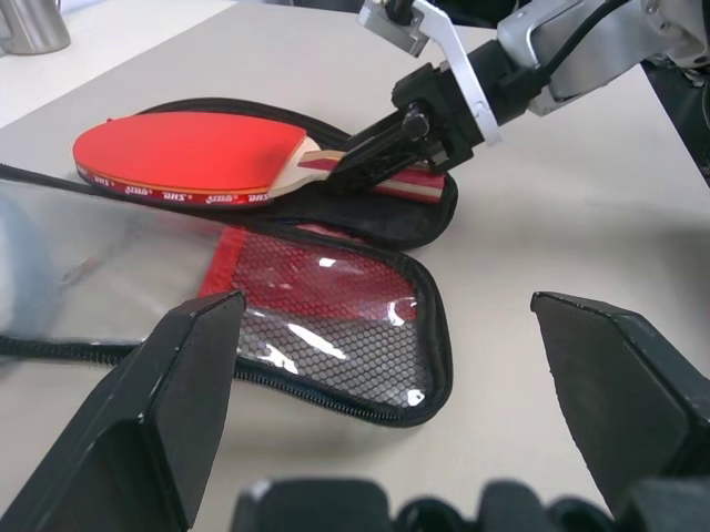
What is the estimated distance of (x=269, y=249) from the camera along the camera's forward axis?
0.25 m

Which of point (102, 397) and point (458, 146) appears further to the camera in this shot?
point (458, 146)

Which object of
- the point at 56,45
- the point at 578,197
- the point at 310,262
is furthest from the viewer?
the point at 56,45

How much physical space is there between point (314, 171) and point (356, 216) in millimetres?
44

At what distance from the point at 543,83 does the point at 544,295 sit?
0.19 m

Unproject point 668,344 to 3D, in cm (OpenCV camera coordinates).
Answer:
(5.1, 1.2, 7.0)

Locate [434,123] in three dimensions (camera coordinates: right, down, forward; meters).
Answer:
(0.049, -0.089, 0.267)

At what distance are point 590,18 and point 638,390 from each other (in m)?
0.23

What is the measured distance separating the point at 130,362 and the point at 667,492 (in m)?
0.07

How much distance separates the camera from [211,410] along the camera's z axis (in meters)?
0.08

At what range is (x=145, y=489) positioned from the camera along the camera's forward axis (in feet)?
0.20

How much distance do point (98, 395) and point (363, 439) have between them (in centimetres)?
15.6

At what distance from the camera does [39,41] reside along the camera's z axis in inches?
24.08

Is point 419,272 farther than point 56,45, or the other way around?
point 56,45

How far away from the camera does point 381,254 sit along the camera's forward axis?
26.5 centimetres

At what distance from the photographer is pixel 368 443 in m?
0.20

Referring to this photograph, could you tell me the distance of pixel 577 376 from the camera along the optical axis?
0.08 m

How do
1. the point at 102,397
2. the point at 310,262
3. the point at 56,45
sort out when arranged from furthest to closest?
the point at 56,45, the point at 310,262, the point at 102,397

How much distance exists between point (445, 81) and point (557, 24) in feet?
0.21

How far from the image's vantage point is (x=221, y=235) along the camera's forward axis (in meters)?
0.26

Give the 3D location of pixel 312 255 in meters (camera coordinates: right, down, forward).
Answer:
(-0.025, -0.007, 0.255)

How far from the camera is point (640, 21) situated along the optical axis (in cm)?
22.7

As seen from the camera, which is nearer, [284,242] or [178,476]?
[178,476]
